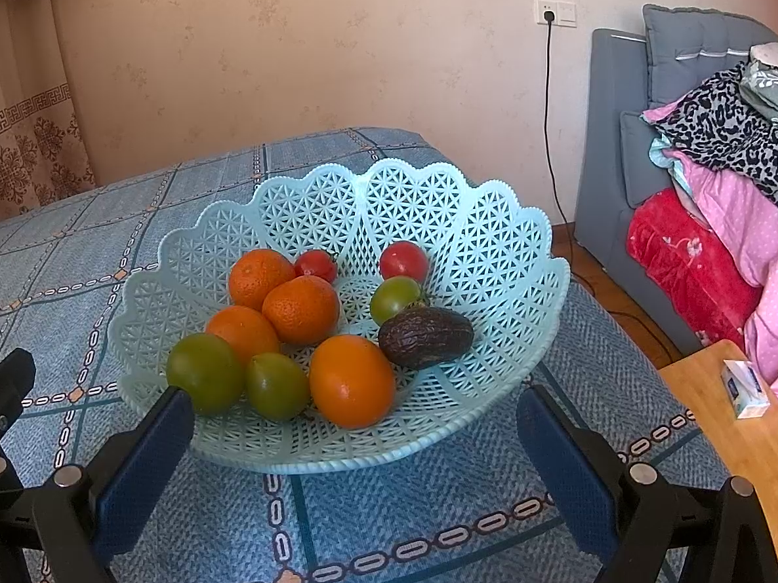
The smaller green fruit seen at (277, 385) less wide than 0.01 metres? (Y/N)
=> N.
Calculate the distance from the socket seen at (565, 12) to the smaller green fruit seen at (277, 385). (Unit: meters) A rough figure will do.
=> 1.47 metres.
